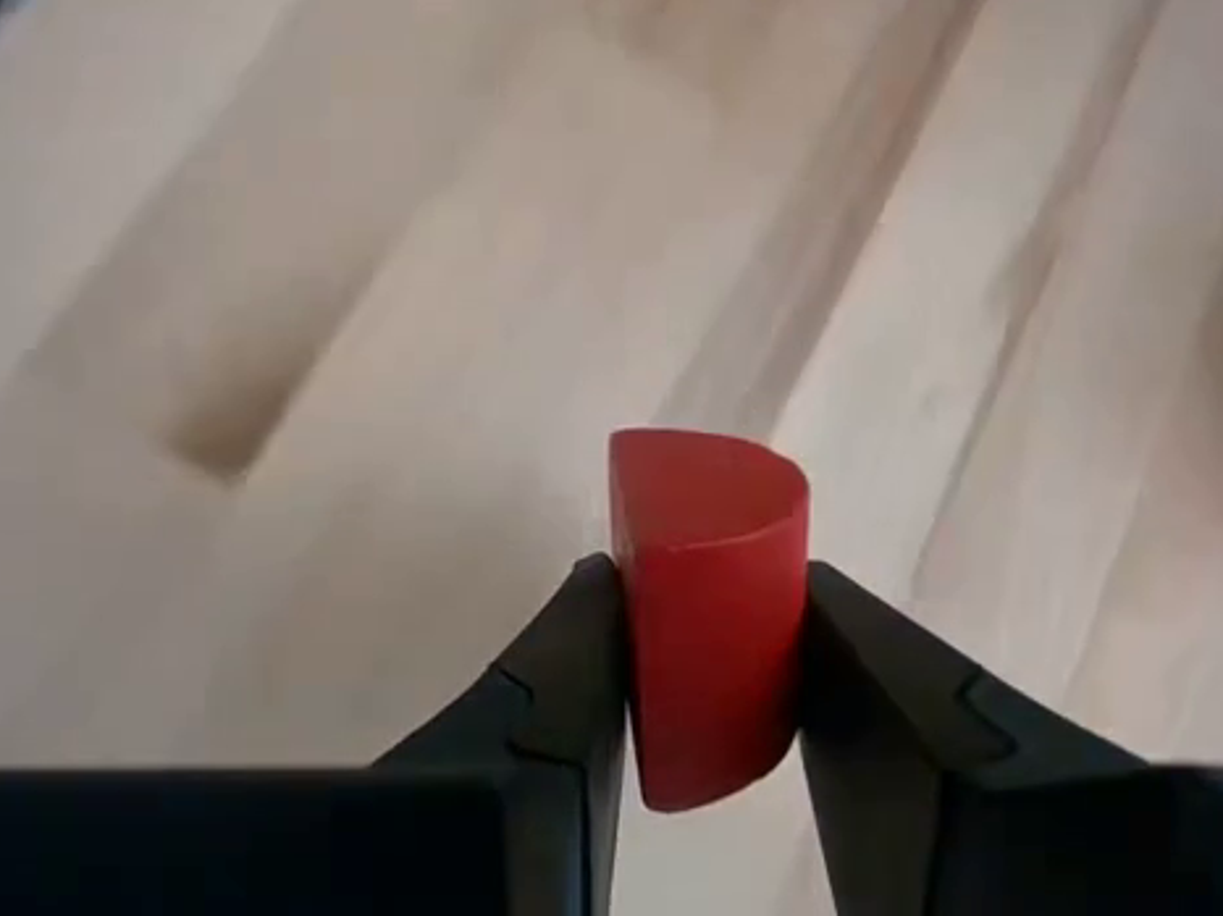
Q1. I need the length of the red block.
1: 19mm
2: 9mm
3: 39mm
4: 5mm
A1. 3

